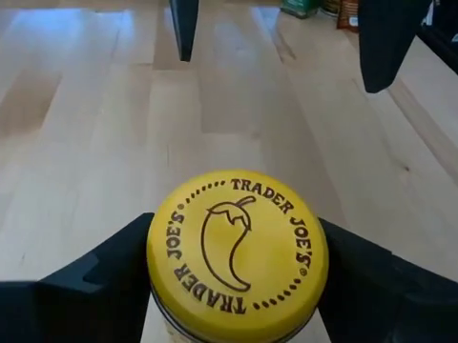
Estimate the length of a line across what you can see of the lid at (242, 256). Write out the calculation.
Actual size ≈ 4.6 cm
Edges: (147, 256), (327, 256)
Size in the image = 327 − 147 = 180 px
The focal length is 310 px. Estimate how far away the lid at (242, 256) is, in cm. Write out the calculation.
Distance = focal length × actual size / size in the image = 310 × 4.6 / 180 = 7.9 cm
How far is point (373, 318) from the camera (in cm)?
6.5
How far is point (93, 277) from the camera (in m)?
0.062
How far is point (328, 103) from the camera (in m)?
0.293
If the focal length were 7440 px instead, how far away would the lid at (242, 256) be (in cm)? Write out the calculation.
Distance = focal length × actual size / size in the image = 7440 × 4.6 / 180 = 190.1 cm
